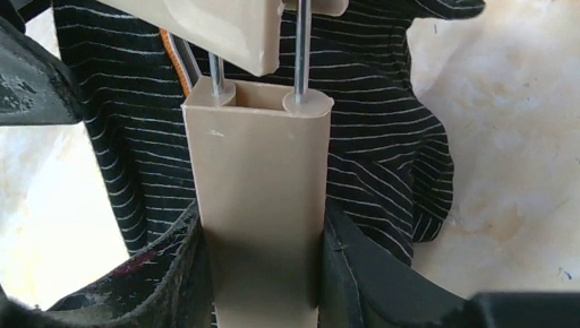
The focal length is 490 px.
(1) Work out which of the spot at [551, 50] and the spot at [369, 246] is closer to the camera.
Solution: The spot at [369, 246].
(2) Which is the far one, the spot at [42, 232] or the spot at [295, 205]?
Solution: The spot at [42, 232].
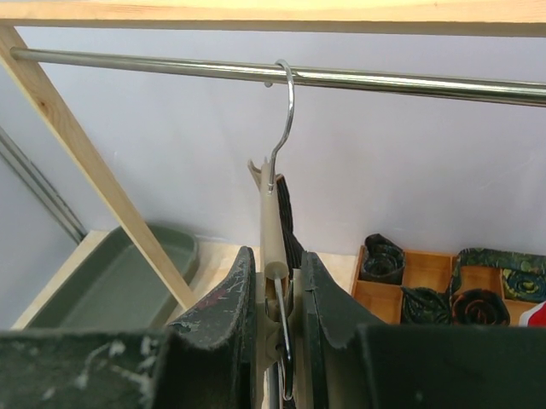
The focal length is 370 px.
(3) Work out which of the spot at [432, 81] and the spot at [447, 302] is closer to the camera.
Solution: The spot at [432, 81].
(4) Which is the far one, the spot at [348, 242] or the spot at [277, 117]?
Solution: The spot at [348, 242].
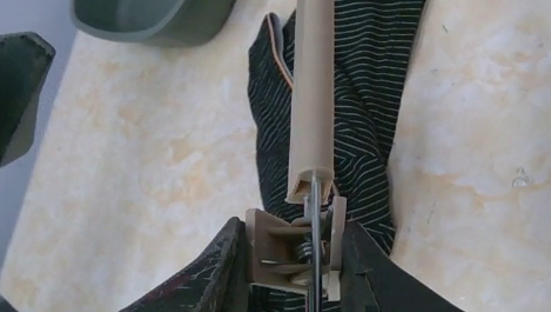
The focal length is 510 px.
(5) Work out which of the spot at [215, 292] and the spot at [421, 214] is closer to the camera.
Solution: The spot at [215, 292].
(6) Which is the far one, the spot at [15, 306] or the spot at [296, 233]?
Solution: The spot at [15, 306].
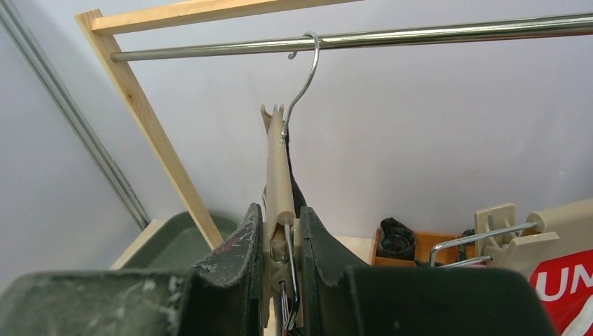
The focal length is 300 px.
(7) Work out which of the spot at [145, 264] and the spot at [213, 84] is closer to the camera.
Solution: The spot at [213, 84].
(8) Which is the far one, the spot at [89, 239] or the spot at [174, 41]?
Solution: The spot at [89, 239].
